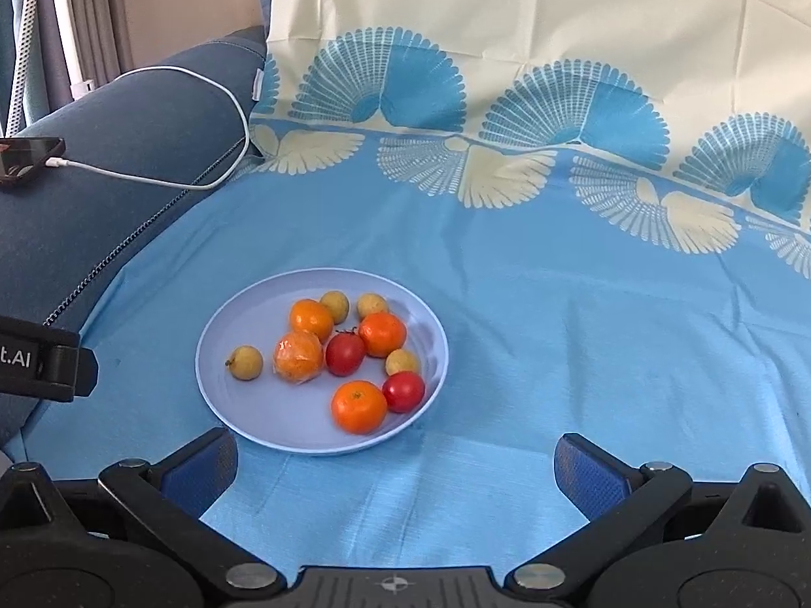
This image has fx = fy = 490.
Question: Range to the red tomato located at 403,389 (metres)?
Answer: 0.339 m.

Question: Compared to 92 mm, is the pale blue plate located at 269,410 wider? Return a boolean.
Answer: True

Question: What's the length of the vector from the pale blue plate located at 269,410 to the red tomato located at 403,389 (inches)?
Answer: ~3.9 in

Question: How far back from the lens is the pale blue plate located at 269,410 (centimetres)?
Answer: It's roughly 34.5 cm from the lens.

